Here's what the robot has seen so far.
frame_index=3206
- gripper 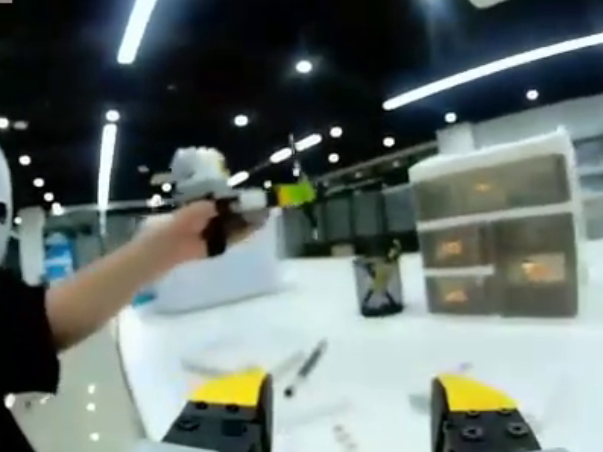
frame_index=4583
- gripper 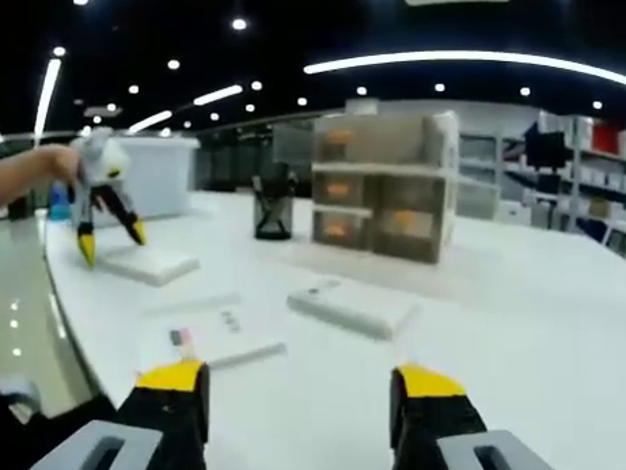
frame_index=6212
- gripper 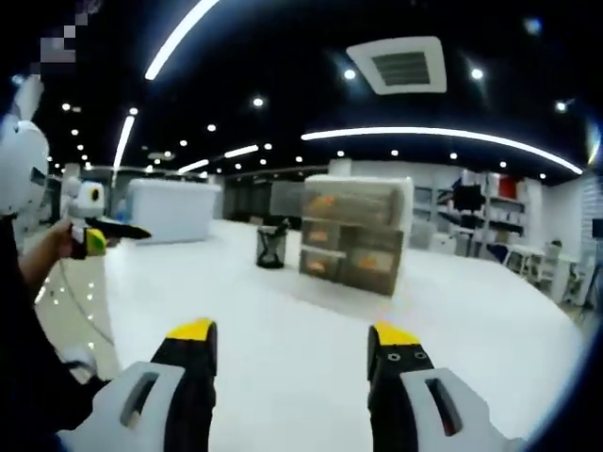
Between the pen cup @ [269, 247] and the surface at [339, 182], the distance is 24.6 cm.
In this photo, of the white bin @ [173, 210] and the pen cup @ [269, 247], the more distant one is the white bin.
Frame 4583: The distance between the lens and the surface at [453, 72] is 382.3 cm.
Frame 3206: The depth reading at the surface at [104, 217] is 538.1 cm.
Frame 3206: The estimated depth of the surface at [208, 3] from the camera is 212.9 cm.
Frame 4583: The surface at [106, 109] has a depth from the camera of 455.0 cm.
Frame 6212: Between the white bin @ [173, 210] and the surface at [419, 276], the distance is 88.2 cm.
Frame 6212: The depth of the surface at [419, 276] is 49.3 cm.
